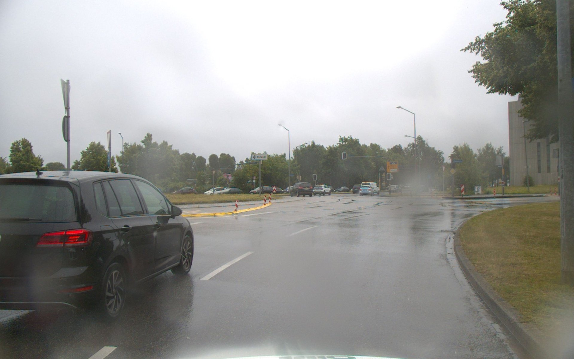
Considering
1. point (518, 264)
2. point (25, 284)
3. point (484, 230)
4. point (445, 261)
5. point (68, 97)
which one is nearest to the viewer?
point (25, 284)

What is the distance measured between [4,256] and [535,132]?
1827 centimetres

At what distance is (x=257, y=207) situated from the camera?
24.1 m

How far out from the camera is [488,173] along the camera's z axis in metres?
60.3

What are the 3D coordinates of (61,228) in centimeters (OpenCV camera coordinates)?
(-207, 44, 432)

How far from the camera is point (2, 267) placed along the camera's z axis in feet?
12.7

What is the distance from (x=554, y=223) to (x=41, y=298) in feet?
53.5

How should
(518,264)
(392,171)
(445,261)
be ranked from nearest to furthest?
(518,264), (445,261), (392,171)

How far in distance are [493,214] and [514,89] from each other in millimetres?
7266

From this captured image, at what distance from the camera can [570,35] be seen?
262 inches

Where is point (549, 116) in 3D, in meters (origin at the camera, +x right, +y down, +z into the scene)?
(8.89, -1.98, 16.62)

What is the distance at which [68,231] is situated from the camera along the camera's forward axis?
14.4 feet

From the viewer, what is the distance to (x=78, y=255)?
441 cm

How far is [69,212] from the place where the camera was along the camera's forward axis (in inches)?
172

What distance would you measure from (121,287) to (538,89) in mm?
12935

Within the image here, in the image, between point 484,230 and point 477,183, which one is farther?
point 477,183

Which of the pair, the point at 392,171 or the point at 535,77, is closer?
the point at 535,77

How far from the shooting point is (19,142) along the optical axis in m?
77.2

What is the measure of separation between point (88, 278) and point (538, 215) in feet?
60.4

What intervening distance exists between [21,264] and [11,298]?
29cm

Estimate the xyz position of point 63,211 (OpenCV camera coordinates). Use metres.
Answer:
(-2.11, 0.31, 4.47)

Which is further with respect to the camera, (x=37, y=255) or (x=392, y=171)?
(x=392, y=171)

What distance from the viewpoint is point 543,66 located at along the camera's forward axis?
11.2 meters
